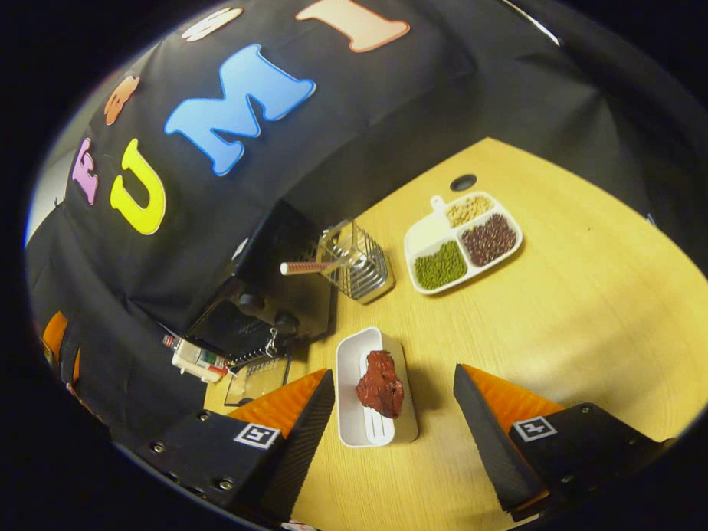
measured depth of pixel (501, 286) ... 0.24 metres.
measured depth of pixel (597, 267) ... 0.16 metres.
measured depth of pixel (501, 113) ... 0.39 metres.
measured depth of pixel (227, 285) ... 0.30 metres.
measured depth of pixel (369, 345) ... 0.28 metres.
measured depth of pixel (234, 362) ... 0.46 metres.
